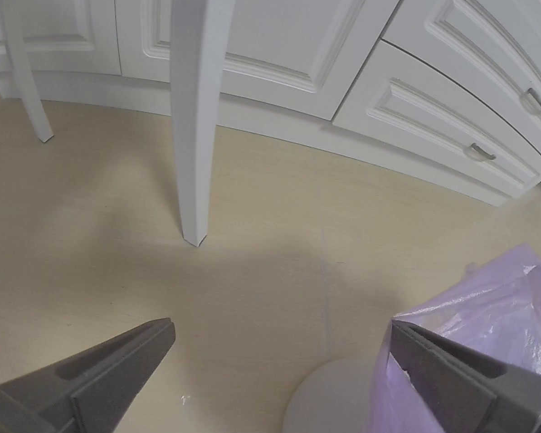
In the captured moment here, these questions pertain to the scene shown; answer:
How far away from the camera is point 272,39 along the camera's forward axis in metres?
0.297

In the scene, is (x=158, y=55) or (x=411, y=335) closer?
(x=411, y=335)

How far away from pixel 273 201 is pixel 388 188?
0.295 metres

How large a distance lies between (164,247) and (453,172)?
2.290 feet

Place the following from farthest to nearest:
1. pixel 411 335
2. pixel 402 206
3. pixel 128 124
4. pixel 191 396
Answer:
pixel 402 206 > pixel 128 124 > pixel 191 396 > pixel 411 335

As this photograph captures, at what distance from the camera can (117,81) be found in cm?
35.8

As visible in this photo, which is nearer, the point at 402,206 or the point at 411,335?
the point at 411,335

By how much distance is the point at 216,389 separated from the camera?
0.798ft

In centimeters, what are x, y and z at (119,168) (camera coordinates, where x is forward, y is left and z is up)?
(35.3, 25.7, 7.9)

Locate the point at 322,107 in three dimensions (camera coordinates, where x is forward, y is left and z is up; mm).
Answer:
(398, -95, 199)

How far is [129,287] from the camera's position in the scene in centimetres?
27.5

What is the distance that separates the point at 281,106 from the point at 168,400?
0.478 m

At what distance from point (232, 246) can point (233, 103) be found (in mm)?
263

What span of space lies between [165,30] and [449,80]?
0.481 metres

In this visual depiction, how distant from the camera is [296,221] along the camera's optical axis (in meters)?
0.396

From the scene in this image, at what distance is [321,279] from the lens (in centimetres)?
35.5

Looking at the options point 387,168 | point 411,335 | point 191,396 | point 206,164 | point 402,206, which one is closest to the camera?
point 411,335

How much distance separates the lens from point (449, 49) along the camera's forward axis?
264 millimetres

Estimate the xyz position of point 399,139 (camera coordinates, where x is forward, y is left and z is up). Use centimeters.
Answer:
(44.3, -27.5, 16.3)

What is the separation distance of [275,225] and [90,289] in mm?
286

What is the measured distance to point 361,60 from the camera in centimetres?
31.2

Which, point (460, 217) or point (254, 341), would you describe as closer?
point (254, 341)

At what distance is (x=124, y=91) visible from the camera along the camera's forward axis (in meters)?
0.378
